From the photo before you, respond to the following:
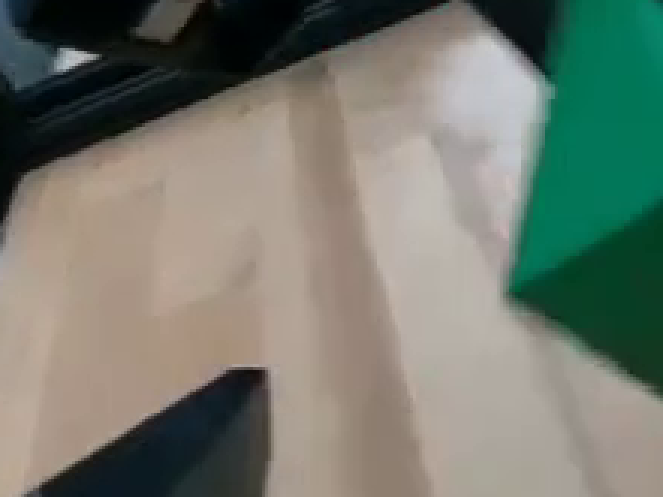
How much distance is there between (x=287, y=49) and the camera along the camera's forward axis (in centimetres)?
52.4

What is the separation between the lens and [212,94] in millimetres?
535

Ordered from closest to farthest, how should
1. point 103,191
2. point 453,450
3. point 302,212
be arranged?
point 453,450 < point 302,212 < point 103,191

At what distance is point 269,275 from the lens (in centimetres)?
38.6

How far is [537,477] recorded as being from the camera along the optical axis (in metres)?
0.263

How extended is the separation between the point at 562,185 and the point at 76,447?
0.973 feet

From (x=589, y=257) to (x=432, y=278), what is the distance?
27.0cm

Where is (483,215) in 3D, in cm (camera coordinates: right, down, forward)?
(5.7, -1.2, 36.2)

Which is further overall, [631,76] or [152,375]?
[152,375]

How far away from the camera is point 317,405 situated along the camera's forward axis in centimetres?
31.9

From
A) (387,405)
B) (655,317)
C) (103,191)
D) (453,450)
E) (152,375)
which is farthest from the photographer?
(103,191)

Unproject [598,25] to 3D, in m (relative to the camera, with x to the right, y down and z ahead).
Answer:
(0.027, -0.022, 0.096)

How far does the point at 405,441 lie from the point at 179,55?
14.2 centimetres

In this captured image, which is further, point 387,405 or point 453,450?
point 387,405

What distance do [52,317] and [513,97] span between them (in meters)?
0.217

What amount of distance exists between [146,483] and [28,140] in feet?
1.627

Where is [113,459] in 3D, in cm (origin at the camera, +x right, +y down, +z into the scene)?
(-1.8, 1.7, 8.3)

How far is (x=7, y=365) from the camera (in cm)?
40.7

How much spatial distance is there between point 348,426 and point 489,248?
86 mm

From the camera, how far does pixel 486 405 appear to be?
291 millimetres

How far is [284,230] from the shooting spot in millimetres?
406

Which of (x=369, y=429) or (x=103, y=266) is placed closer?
(x=369, y=429)

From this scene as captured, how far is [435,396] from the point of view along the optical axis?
30.1cm
